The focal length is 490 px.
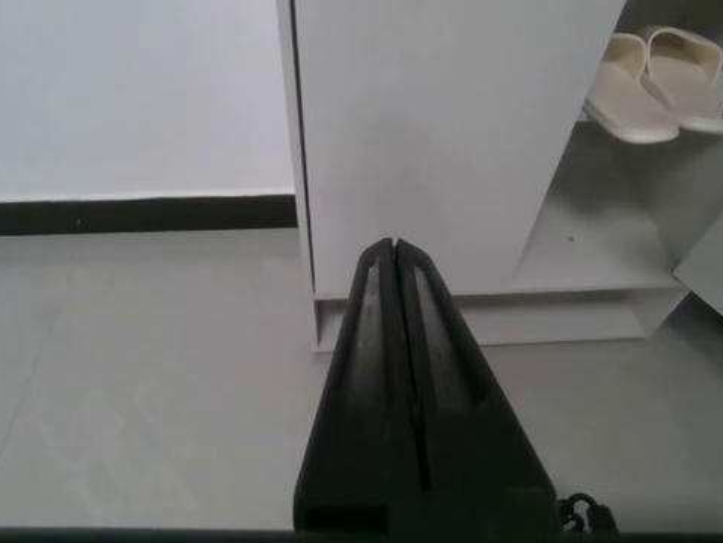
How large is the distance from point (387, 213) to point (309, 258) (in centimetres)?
9.2

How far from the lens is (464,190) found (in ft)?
1.441

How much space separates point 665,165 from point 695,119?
0.608ft

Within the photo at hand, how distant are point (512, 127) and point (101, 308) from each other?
573 millimetres

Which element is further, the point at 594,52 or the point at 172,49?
the point at 172,49

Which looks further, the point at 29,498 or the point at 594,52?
the point at 29,498

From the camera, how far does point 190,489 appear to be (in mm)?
532

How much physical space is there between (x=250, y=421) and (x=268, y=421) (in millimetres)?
22

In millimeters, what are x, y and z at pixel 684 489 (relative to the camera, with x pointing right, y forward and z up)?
(373, 561, -252)

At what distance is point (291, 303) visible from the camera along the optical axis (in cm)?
68.1

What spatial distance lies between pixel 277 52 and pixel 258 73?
35 mm

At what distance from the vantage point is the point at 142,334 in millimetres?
642

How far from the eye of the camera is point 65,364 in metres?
0.612

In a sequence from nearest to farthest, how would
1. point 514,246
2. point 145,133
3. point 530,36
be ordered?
1. point 530,36
2. point 514,246
3. point 145,133

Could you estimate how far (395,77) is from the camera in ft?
1.159

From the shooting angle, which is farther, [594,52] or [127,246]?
[127,246]

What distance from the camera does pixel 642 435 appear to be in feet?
1.963

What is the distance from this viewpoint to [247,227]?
29.14 inches

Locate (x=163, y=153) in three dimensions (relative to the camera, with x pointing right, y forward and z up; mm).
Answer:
(-266, 648, 158)

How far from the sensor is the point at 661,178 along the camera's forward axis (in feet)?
1.945

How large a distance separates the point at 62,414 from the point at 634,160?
2.588 feet

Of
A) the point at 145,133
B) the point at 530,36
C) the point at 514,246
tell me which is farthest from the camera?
the point at 145,133

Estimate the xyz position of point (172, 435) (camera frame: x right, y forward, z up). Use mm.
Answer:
(-224, 567, -193)
